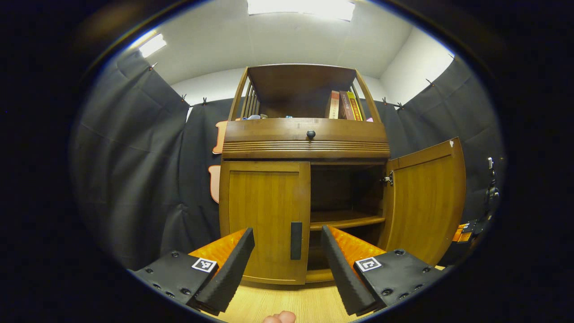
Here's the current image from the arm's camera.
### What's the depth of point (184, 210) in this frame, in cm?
83.6 cm.

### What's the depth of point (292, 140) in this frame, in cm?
43.4 cm.

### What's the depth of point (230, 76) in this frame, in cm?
175.3 cm.

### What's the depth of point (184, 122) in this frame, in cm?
98.5 cm.

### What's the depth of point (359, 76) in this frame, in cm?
52.7 cm.

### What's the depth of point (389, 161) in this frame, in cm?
39.1 cm.

